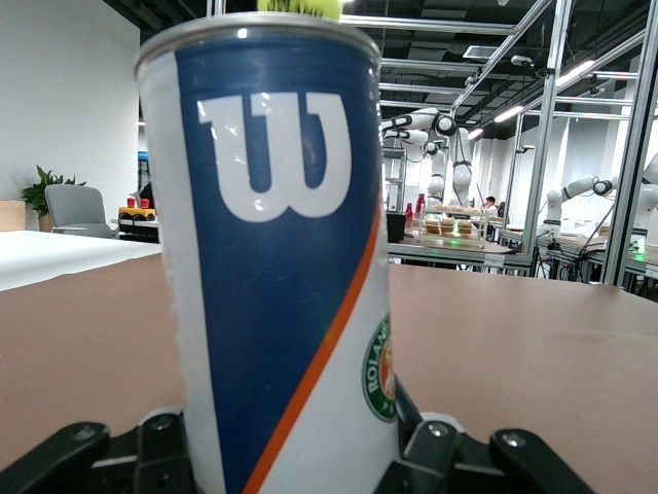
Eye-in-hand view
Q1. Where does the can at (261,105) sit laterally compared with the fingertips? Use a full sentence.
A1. In the left-right direction, the can at (261,105) is displaced from the claw by 5 mm left.

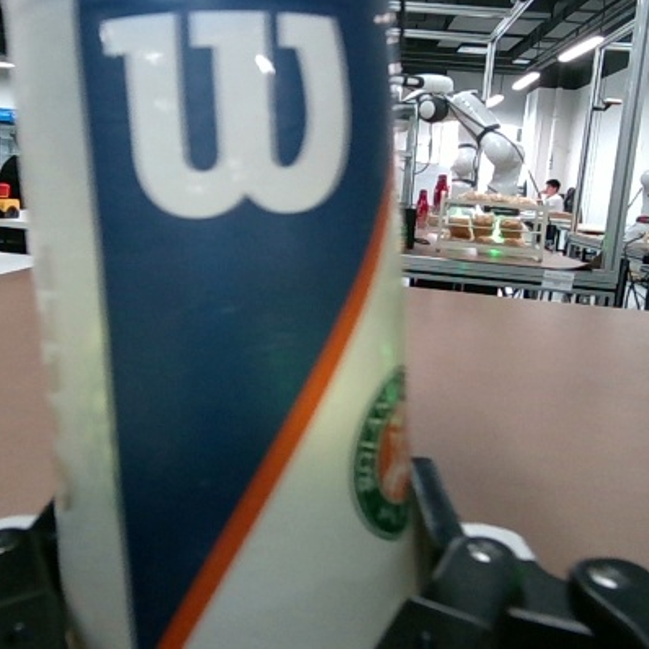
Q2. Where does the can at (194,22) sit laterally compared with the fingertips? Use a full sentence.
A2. In the left-right direction, the can at (194,22) is displaced from the claw by 3 mm left.

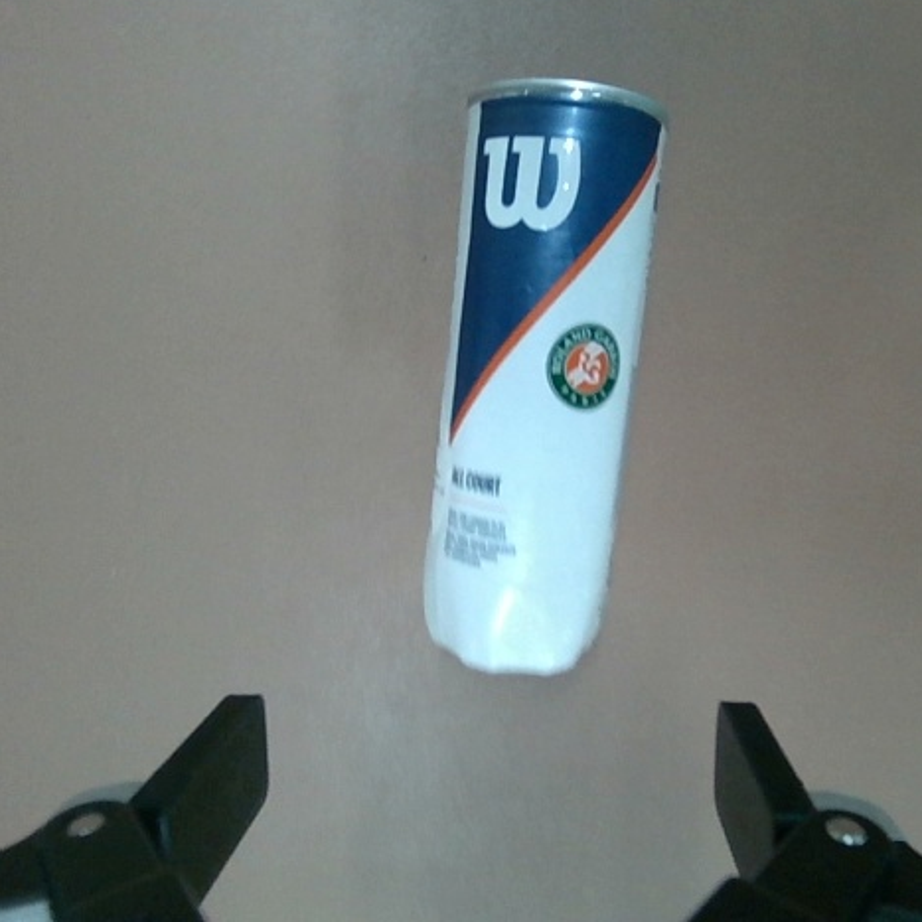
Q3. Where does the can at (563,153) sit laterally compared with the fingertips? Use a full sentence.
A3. In the left-right direction, the can at (563,153) is displaced from the claw by 18 mm right.

